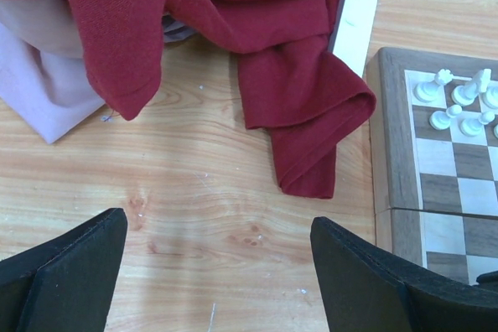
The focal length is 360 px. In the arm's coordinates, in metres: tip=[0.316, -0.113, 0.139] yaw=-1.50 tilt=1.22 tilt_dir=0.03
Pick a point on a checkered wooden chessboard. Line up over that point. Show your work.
Checkered wooden chessboard: pixel (470, 192)
Where the gripper would land: (202, 259)
Error right in the picture ≈ 0.202 m
Error up in the picture ≈ 0.052 m
Picture right, in the arm's axes = (cos(yaw), sin(yaw)) = (cos(-1.50), sin(-1.50)) = (0.071, -0.997)
Picture up, in the arm's axes = (-sin(yaw), cos(yaw)) = (0.997, 0.071)
Move = error right × picture right + error up × picture up = 0.202 × (0.071, -0.997) + 0.052 × (0.997, 0.071) = (0.066, -0.198) m
Target = tip + move = (0.316, -0.113) + (0.066, -0.198) = (0.382, -0.311) m
Distance to move = √(0.066² + (-0.198)²) = 0.209 m
Lined up already (within 0.02 m)? 0.209 ≥ 0.02, so no
